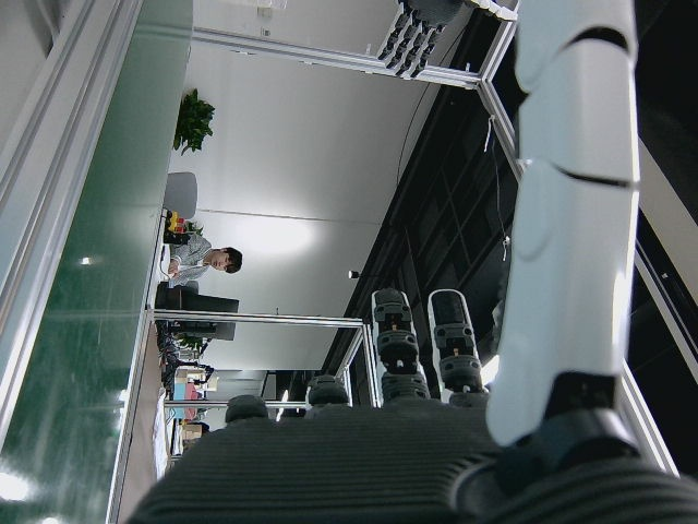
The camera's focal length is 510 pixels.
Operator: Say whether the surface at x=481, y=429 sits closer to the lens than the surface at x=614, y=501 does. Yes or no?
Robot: No.
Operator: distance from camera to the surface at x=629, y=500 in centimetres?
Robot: Roughly 6.2 cm.
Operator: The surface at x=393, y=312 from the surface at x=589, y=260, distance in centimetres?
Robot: Roughly 16.5 cm.
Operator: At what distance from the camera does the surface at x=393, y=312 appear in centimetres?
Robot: Roughly 23.4 cm.
